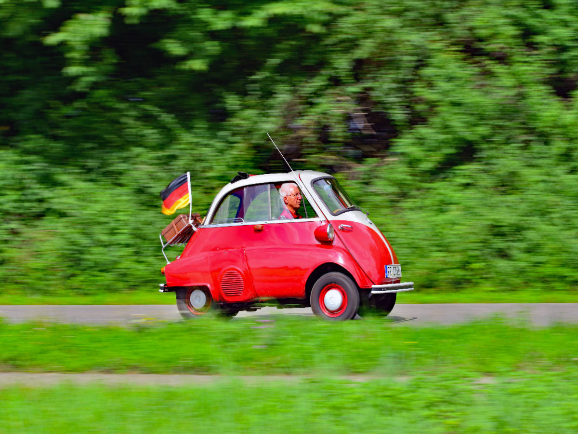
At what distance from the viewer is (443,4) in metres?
27.2

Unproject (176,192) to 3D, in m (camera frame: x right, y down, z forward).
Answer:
(-1.42, -0.31, 18.80)

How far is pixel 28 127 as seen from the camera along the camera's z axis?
1136 inches

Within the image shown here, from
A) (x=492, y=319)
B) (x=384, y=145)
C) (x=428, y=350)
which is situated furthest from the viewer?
(x=384, y=145)

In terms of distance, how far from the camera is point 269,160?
28.1m

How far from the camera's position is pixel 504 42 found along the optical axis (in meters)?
26.9

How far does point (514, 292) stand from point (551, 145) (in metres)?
3.80

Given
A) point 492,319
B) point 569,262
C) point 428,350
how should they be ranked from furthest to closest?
point 569,262
point 492,319
point 428,350

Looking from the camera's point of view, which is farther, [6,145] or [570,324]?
[6,145]

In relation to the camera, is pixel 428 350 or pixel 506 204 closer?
pixel 428 350

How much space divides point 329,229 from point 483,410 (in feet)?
22.1

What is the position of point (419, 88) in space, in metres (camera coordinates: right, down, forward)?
(2.35, -2.30, 26.73)

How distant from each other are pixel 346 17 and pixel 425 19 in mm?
1519

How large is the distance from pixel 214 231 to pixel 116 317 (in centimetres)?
196

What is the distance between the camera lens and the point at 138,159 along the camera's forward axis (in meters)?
27.7

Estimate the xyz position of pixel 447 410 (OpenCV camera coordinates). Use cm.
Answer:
(106, 129, 994)

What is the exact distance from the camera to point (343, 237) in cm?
1647

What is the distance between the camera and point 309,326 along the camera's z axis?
1537 centimetres

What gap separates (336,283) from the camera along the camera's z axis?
54.0 feet

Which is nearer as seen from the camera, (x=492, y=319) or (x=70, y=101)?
(x=492, y=319)

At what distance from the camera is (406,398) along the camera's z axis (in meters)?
10.4

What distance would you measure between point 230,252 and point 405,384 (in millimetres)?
6343

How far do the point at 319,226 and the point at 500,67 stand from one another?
36.8 ft
